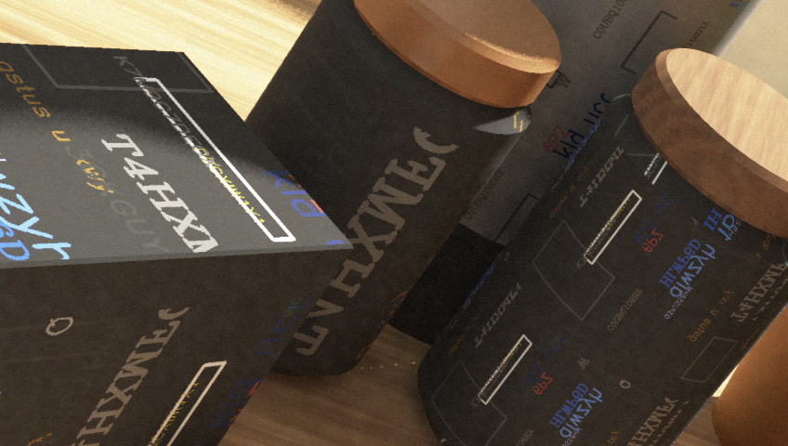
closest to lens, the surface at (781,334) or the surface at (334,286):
surface at (334,286)
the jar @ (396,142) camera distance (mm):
549
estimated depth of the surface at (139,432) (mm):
515
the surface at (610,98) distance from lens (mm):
609
